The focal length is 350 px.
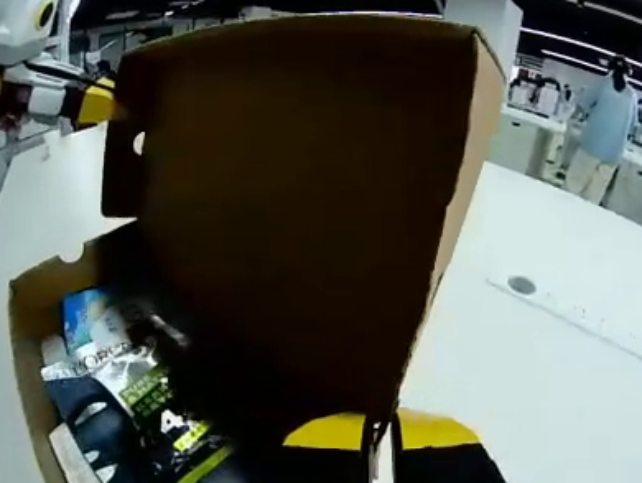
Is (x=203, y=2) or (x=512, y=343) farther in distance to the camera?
(x=203, y=2)

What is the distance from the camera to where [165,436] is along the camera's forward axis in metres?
0.151

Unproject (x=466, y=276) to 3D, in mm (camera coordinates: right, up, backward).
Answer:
(182, -43, -408)

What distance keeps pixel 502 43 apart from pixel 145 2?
6.271 metres

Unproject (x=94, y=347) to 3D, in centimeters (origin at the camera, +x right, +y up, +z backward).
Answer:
(-18.1, -7.7, -22.1)

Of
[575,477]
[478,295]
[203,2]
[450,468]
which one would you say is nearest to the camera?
[450,468]

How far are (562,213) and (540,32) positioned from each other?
19.950ft

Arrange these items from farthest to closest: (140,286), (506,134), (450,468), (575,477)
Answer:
(506,134), (140,286), (575,477), (450,468)

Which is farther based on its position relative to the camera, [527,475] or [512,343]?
[512,343]

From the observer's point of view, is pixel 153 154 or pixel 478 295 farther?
pixel 478 295

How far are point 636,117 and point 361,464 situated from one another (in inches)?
110.67

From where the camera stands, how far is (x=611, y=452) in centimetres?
17.4

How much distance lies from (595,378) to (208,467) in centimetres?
35.2

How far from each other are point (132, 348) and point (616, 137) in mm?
2731

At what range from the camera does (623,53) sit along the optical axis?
3.395 meters

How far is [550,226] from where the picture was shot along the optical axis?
55.3cm

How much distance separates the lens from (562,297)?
36.7 centimetres

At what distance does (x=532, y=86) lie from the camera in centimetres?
418.5

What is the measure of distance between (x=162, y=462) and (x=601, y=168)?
2823 mm

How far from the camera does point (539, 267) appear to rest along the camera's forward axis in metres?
0.428

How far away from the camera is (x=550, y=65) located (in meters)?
4.715

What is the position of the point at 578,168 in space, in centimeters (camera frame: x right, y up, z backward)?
(190.7, 58.4, -205.1)

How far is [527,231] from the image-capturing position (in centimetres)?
52.8
